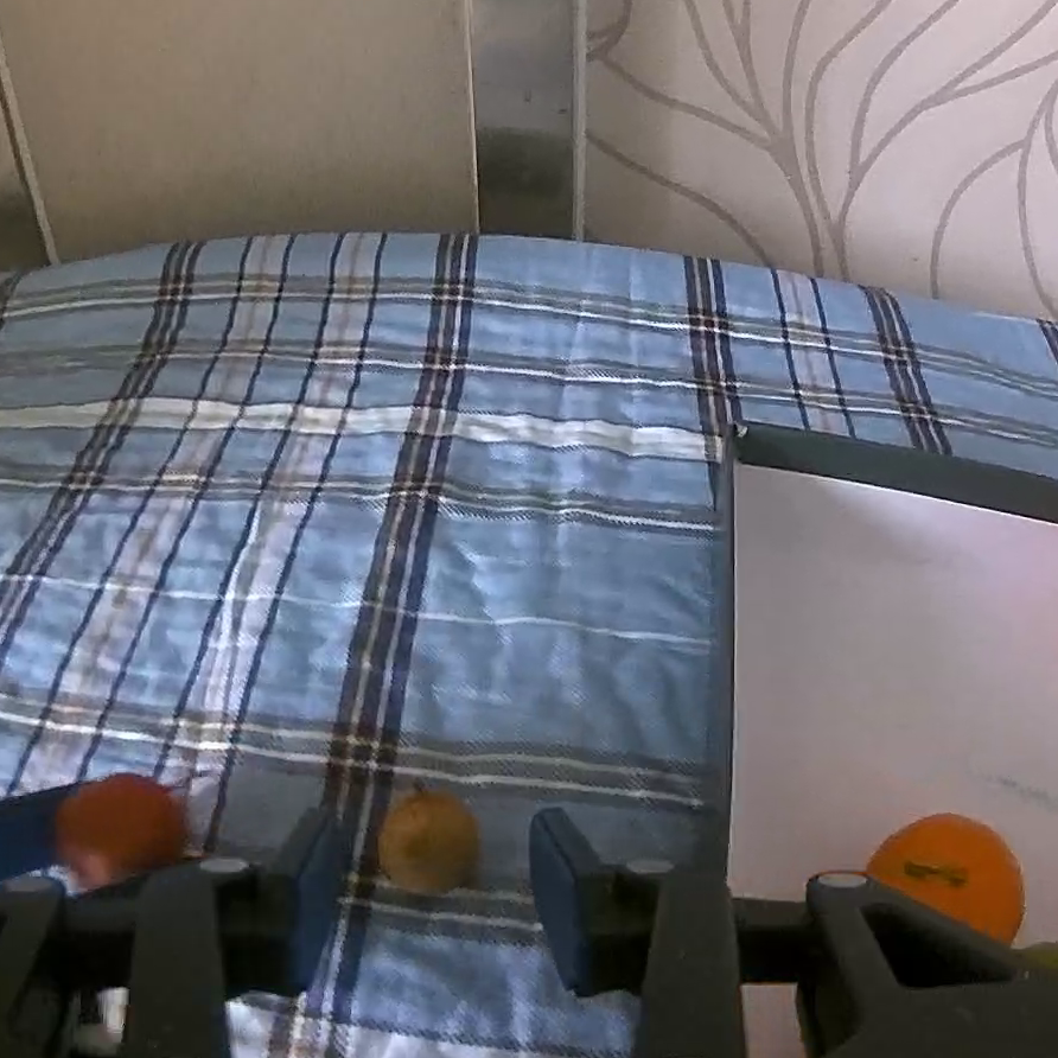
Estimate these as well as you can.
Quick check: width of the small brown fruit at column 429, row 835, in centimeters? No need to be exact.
2 cm
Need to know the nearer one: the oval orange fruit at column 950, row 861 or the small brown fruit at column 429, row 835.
the oval orange fruit
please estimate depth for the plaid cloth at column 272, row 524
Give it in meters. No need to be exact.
0.28 m
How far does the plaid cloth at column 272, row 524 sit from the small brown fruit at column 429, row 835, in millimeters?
133 mm
